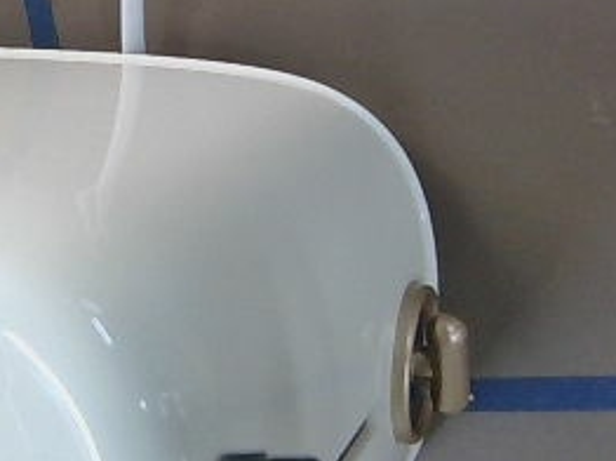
- Can you tell me whether the spot at (83, 179) or the spot at (198, 107) is closer to the camera?
- The spot at (83, 179).
- Is the spot at (198, 412) nearer to the camera than the spot at (302, 97), or the other way round?
- The spot at (198, 412).
- Straight-line distance, the spot at (224, 396) to the spot at (302, 97)? A rough figure will do.
- Approx. 11cm.
